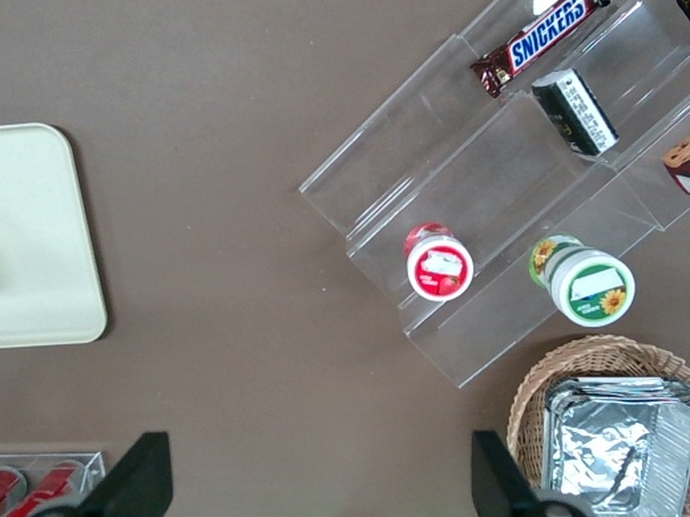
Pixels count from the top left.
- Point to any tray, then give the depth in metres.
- (36, 230), 0.62 metres
